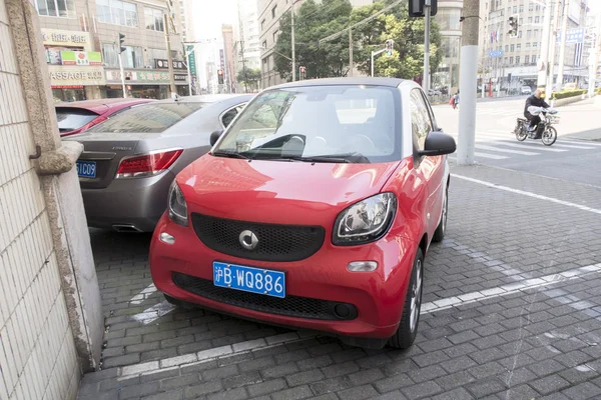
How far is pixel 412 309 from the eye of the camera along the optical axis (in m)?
2.76

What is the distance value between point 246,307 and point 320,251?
23.6 inches

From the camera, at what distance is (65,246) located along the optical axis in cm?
248

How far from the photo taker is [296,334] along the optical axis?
3.07 metres

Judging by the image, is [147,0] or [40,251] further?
[147,0]

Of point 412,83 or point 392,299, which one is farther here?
point 412,83

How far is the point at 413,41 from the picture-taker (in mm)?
44750

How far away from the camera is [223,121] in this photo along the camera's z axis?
5051 mm

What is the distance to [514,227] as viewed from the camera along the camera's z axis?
5379mm

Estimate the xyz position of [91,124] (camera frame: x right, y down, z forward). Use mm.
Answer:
(-3007, -1089, 6430)

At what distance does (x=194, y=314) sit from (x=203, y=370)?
2.36ft

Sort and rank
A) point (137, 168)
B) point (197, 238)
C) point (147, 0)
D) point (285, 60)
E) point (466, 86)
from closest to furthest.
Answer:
point (197, 238) < point (137, 168) < point (466, 86) < point (147, 0) < point (285, 60)

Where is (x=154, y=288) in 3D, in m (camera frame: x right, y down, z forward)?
(-1.24, 0.76, 3.81)

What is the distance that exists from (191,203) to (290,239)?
2.32 feet

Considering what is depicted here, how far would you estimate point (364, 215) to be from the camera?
252 cm

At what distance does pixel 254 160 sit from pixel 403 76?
44258 millimetres

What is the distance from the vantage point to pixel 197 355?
111 inches

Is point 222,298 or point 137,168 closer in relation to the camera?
point 222,298

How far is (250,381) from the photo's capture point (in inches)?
101

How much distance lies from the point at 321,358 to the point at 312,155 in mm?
1341

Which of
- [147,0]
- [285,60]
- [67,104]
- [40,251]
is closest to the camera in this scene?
[40,251]

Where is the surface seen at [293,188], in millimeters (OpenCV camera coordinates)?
(-38, -68, 2627)

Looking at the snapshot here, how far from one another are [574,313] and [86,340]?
3.34m
